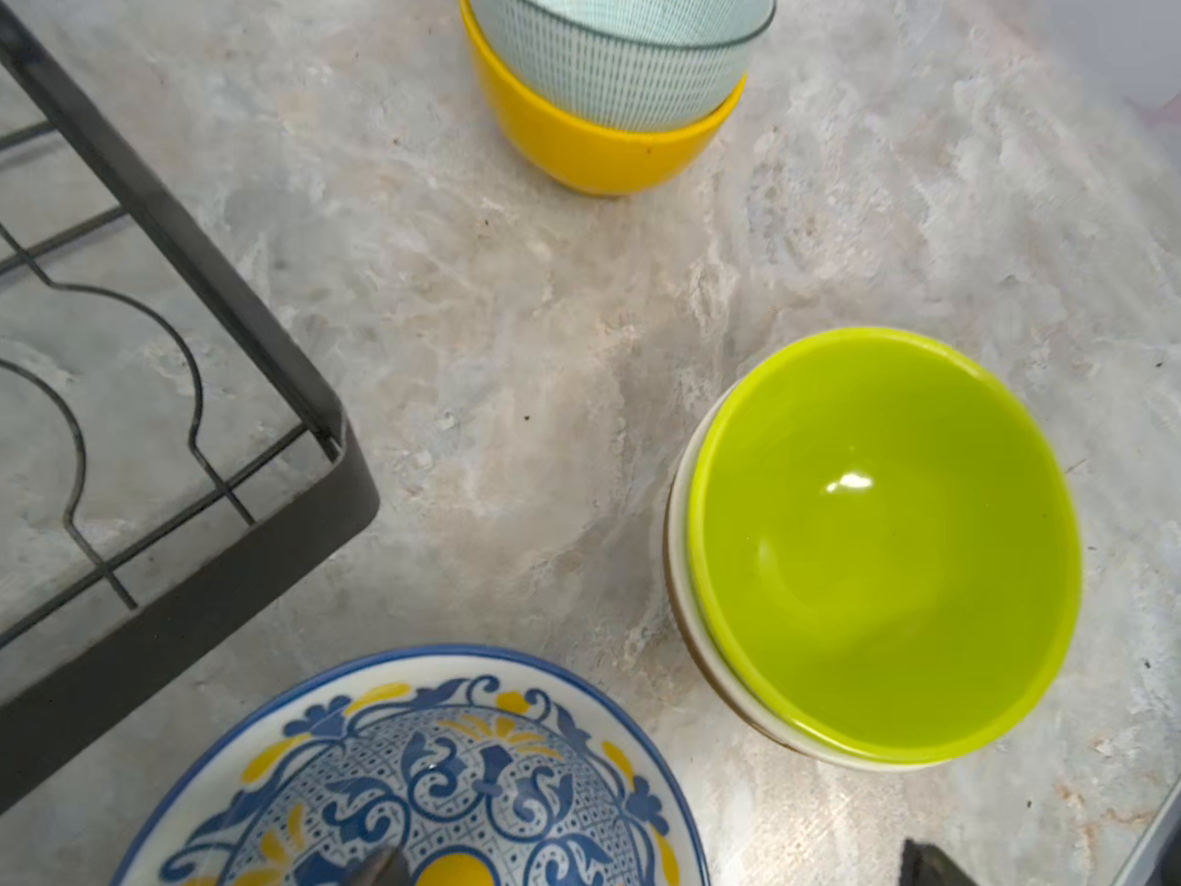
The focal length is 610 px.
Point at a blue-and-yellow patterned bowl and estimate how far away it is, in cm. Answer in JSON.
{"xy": [456, 752], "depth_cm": 15.9}
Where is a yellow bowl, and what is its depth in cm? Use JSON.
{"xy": [602, 161], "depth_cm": 22.5}
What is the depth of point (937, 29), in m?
0.365
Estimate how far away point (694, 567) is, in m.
0.162
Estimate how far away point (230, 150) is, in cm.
23.1
